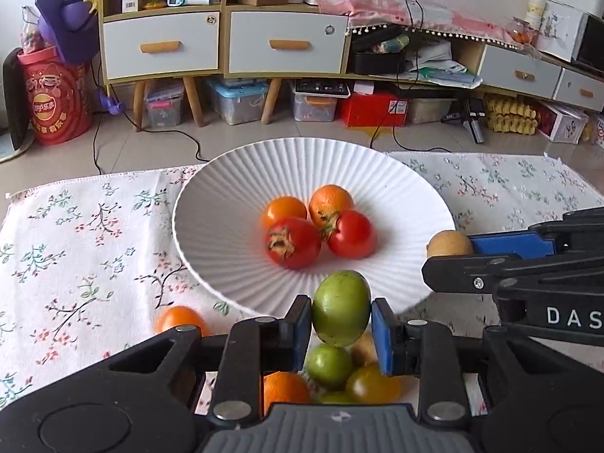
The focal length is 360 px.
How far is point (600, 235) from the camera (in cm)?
14.2
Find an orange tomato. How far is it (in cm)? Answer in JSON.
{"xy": [282, 207], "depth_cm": 26.9}
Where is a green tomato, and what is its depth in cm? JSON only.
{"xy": [341, 300], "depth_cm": 14.4}
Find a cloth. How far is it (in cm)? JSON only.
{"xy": [82, 269], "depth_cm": 23.0}
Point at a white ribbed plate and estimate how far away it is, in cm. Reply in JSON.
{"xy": [217, 227], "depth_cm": 25.2}
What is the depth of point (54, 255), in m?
0.233
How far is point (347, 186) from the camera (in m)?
0.320
